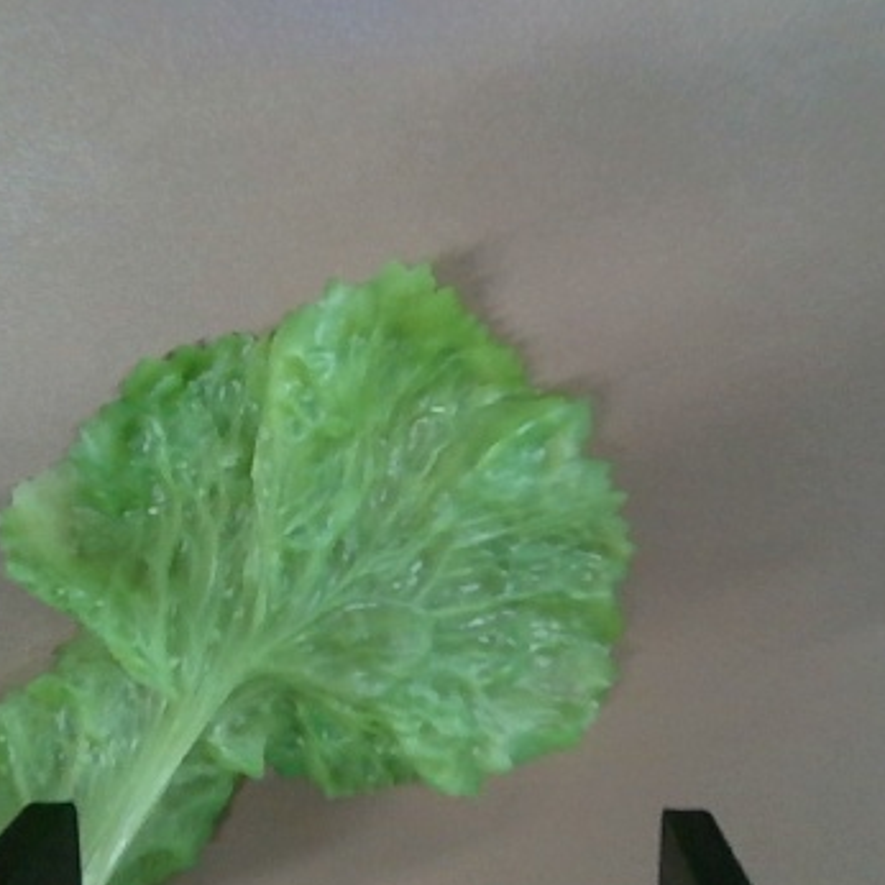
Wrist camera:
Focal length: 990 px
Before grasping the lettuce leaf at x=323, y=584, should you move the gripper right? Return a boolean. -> False
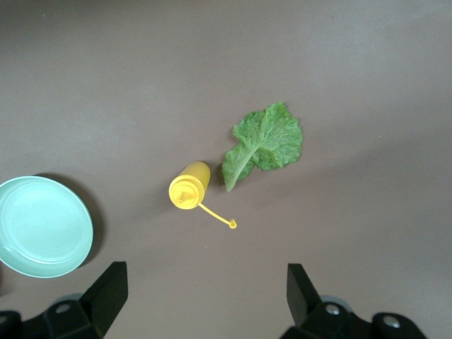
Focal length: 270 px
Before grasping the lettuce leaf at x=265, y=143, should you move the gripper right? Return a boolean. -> True
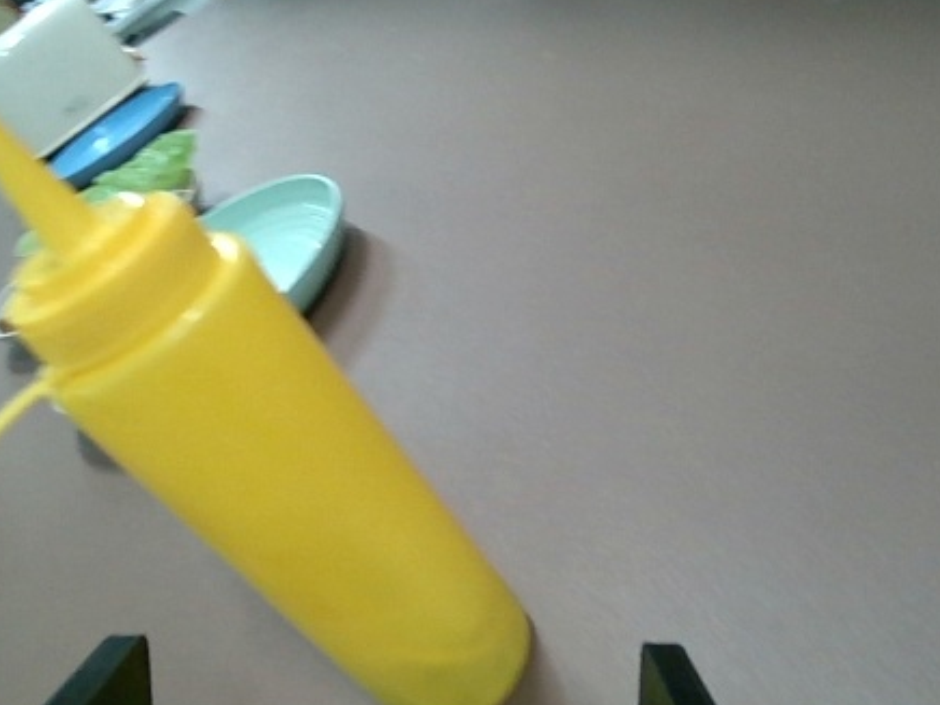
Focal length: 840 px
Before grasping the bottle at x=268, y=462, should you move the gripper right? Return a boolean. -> False
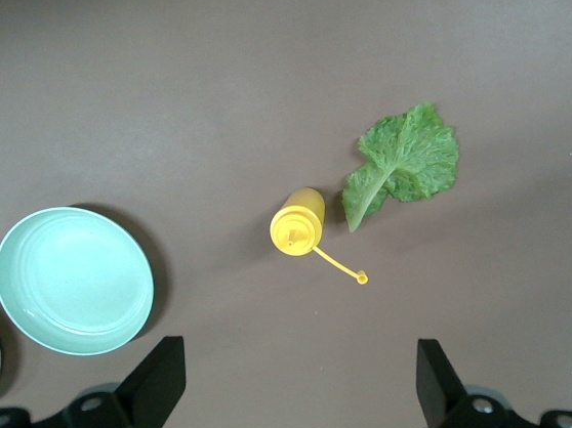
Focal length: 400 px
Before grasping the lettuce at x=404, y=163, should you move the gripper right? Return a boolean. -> True
